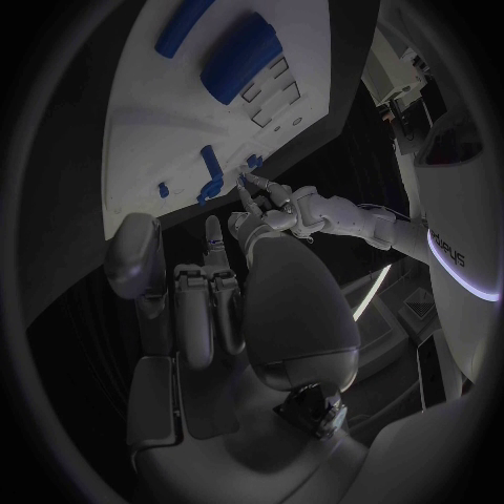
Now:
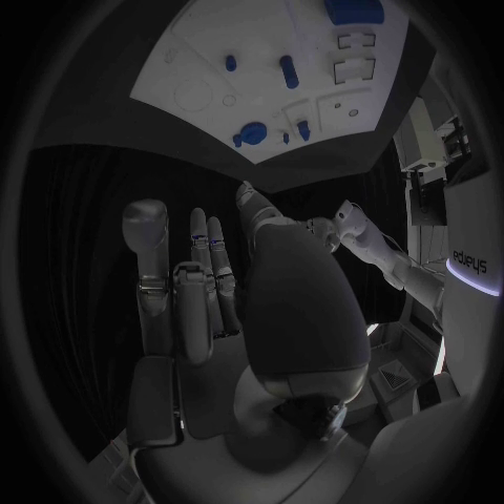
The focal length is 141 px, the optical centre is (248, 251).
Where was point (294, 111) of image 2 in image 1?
[238, 157]
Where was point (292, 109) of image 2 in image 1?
[235, 158]
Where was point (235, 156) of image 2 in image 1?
[207, 202]
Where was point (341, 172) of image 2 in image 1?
[312, 150]
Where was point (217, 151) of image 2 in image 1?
[189, 210]
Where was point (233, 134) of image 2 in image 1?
[196, 197]
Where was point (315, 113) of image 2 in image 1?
[259, 144]
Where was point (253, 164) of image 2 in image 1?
[224, 195]
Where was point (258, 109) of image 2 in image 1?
[206, 177]
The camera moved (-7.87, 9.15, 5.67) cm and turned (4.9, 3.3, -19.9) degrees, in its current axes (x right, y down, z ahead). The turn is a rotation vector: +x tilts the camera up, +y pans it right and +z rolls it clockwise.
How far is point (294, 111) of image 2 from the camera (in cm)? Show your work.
In image 1: (238, 157)
Lens distortion: too large to triangulate
Depth ~ 22.1 cm
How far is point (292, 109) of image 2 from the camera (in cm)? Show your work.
In image 1: (235, 158)
Lens distortion: too large to triangulate
Depth ~ 21.7 cm
